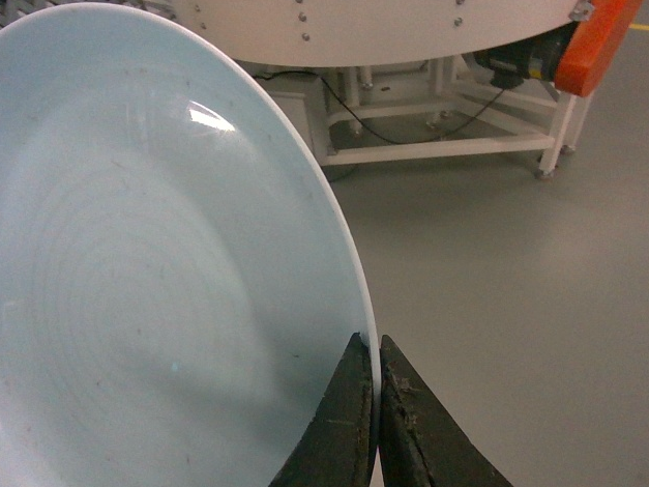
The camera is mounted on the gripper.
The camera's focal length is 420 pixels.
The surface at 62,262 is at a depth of 14.1cm.
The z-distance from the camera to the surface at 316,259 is 9.9cm.
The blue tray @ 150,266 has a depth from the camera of 12.9cm.
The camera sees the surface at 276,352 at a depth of 10.8cm.
